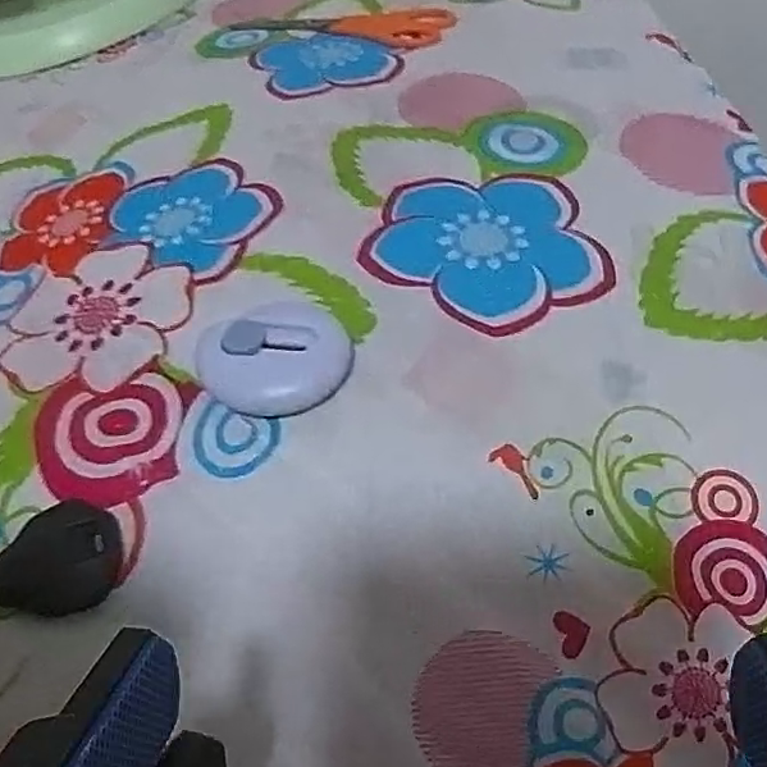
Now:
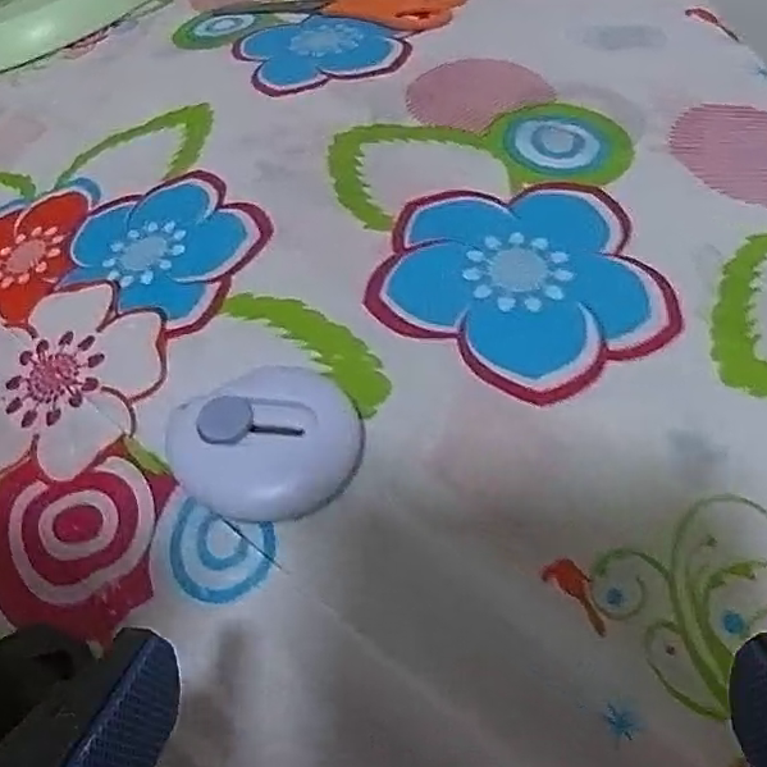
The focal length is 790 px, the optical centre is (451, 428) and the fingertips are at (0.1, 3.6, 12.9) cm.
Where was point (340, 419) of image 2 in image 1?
[336, 339]
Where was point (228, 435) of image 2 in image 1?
[245, 349]
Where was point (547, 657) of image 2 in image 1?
[491, 516]
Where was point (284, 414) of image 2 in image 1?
[292, 335]
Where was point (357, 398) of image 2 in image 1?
[350, 329]
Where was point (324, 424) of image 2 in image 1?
[324, 342]
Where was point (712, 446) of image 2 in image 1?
[634, 371]
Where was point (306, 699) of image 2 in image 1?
[297, 549]
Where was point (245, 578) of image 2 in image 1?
[254, 458]
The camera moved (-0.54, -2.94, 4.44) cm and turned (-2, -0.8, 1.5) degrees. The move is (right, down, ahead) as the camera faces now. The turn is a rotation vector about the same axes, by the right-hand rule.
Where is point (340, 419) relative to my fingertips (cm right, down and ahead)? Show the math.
In image 1: (336, 339)
Lens distortion: small
With the camera's turn undone = (336, 339) rotated by (2, 0.8, -1.5) degrees = (344, 314)
Shift in y = 314 - 419 = -105 px
Pixels from centre = 314 - 428 = -114 px
Depth = (focal length * move down - pixels from centre * move ahead) / shift = (790 * (-2.94) - (-114) * 4.44) / (-105) = (-2322.6 - (-506.16)) / (-105) = -1816.44 / (-105) = 17.3 cm
Right of the camera = (x - centre x) * depth / focal length = (340 - 451) * 17.3 / 790 = -2.4 cm
Down from the camera = (y - centre y) * depth / focal length = (419 - 428) * 17.3 / 790 = -0.2 cm
From the fingertips = (right, down, depth) - fingertips = (-2.4, -0.2, 17.3) - (0.1, 3.6, 12.9) = (-2.5, -3.8, 4.4) cm
Would closing now pinch that exact spot? no
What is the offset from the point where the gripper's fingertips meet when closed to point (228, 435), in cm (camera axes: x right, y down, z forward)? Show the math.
In image 1: (245, 349)
Lens distortion: small
With the camera's turn undone = (245, 349) rotated by (2, 0.8, -1.5) degrees = (254, 327)
Shift in y = 327 - 435 = -108 px
Pixels from centre = 327 - 428 = -101 px
Depth = (focal length * move down - pixels from centre * move ahead) / shift = (790 * (-2.94) - (-101) * 4.44) / (-108) = (-2322.6 - (-448.44)) / (-108) = -1874.16 / (-108) = 17.4 cm
Right of the camera = (x - centre x) * depth / focal length = (228 - 451) * 17.4 / 790 = -4.9 cm
Down from the camera = (y - centre y) * depth / focal length = (435 - 428) * 17.4 / 790 = 0.2 cm
From the fingertips = (right, down, depth) - fingertips = (-4.9, 0.2, 17.4) - (0.1, 3.6, 12.9) = (-5.0, -3.4, 4.5) cm
Would closing now pinch that exact spot? no
